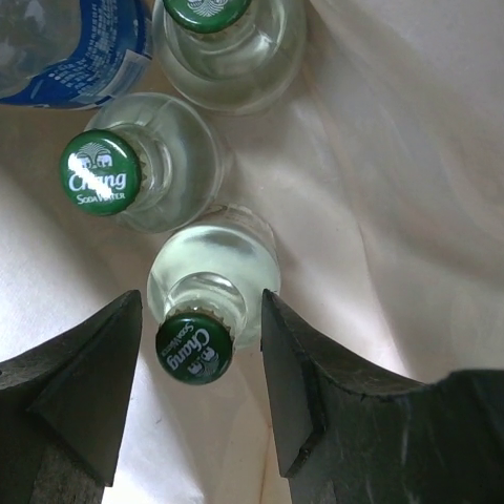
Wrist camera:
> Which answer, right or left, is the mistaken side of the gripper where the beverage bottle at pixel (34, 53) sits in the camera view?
Right
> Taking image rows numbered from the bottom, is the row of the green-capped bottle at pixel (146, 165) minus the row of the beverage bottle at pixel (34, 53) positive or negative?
Negative
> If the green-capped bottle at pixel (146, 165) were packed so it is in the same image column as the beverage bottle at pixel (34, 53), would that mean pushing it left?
Yes
